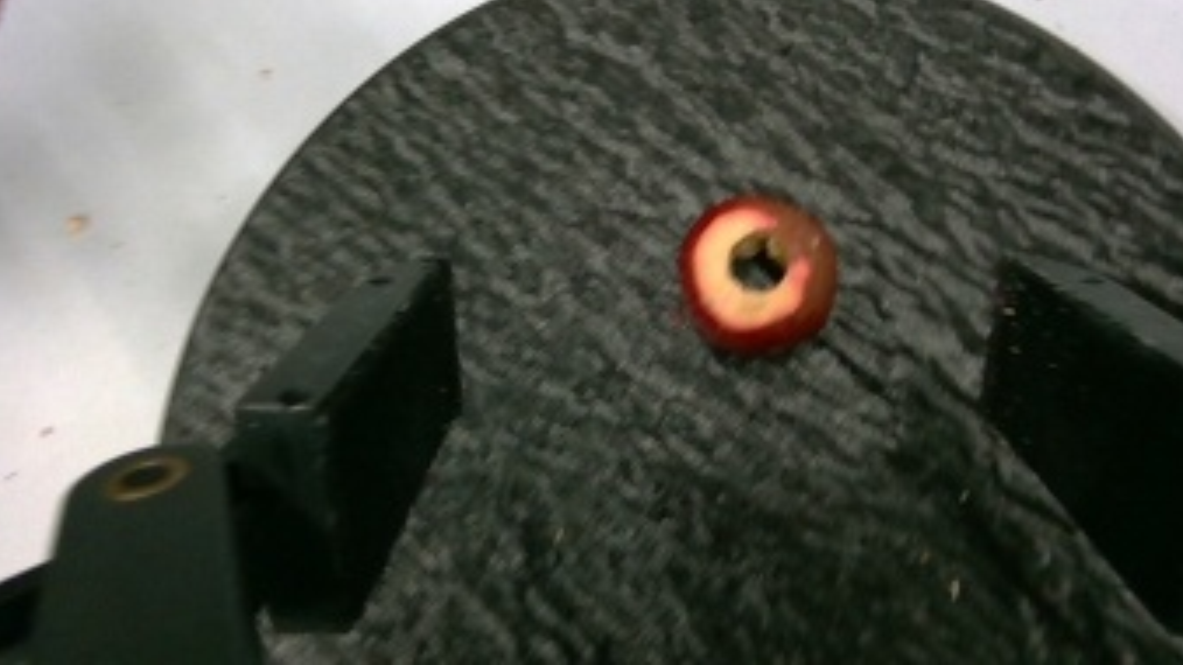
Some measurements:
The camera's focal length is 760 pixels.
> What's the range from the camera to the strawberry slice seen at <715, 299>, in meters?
Approx. 0.135 meters.
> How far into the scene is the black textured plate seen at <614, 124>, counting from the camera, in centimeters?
Approx. 15.9 centimeters.
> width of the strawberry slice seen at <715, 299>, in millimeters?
Approx. 27 millimeters.
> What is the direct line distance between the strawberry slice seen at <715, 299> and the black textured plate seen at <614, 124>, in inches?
Approx. 1.8 inches.
